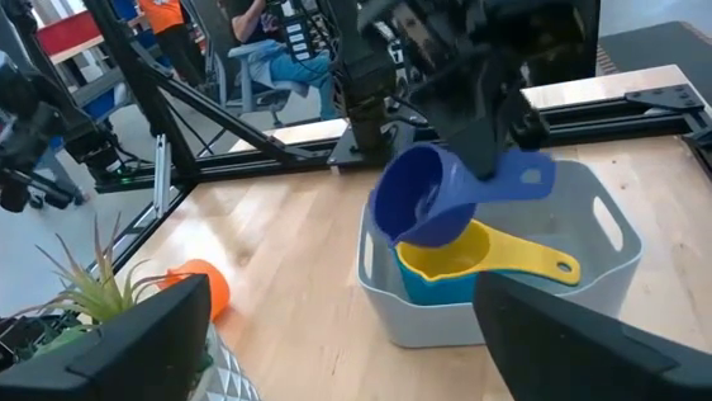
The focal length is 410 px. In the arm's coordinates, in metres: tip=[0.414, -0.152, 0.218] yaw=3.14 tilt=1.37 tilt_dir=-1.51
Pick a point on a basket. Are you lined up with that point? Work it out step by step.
Basket: at (611, 254)
Spot straight below the gripper: below the picture
Offset right in the picture ~ 0.185 m
Offset up in the picture ~ 0.168 m
Picture right, in the arm's axes = (cos(yaw), sin(yaw)) = (cos(3.14), sin(3.14)) = (-1.000, 0.002)
Picture up, in the arm's axes = (-sin(yaw), cos(yaw)) = (-0.002, -1.000)
Move = offset right * picture right + offset up * picture up = 0.185 * (-1.000, 0.002) + 0.168 * (-0.002, -1.000) = (-0.185, -0.168) m
Target = tip + move = (0.414, -0.152) + (-0.185, -0.168) = (0.229, -0.320) m
Distance to move = sqrt((-0.185)**2 + (-0.168)**2) = 0.250 m
Lined up (within 0.02 m)? 0.250 >= 0.02, so no
